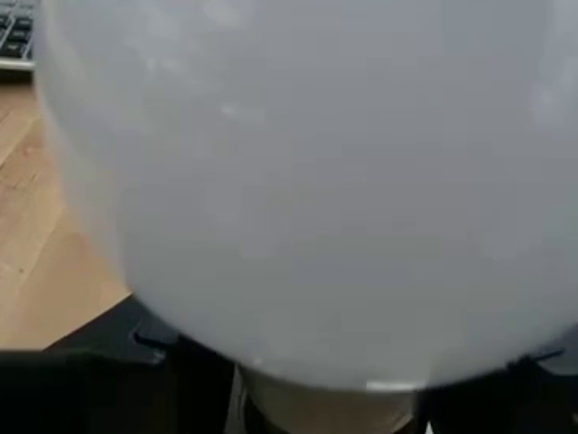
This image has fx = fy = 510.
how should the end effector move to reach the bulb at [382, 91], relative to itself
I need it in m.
0.000 right, 0.046 up, 0.051 back

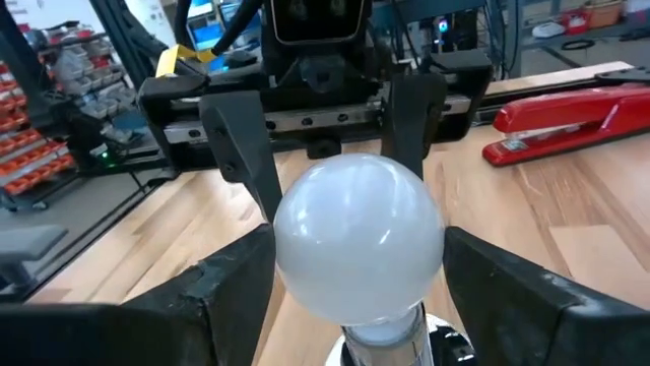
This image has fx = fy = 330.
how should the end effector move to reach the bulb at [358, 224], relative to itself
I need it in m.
0.002 left, 0.012 up, 0.013 back

